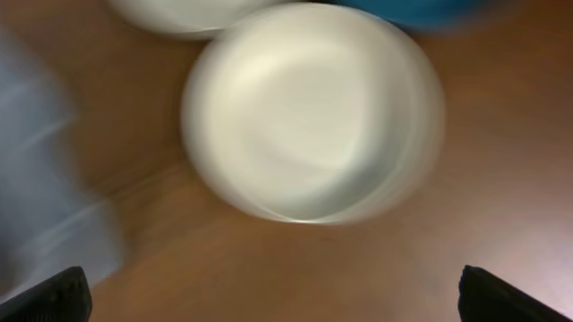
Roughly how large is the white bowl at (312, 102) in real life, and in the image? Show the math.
True size: about 25.6 cm
Edge pixels: (183, 113), (441, 113)
Size in the image = 441 - 183 = 258 px
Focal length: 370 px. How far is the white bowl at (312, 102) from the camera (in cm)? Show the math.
Distance = focal length * true size / size in the image = 370 * 25.6 / 258 = 36.7 cm
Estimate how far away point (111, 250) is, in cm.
36.1
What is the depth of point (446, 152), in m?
0.339
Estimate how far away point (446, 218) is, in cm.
32.5
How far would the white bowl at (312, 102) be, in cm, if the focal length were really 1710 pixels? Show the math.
Distance = focal length * true size / size in the image = 1710 * 25.6 / 258 = 169.7 cm
